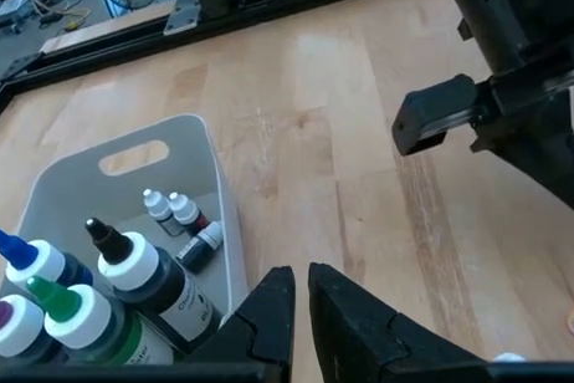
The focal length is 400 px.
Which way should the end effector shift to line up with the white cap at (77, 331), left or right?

left

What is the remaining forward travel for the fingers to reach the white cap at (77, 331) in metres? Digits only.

0.057

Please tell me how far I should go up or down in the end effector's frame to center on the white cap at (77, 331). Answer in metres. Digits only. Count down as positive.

0.062

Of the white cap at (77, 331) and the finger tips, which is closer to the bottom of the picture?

the white cap at (77, 331)

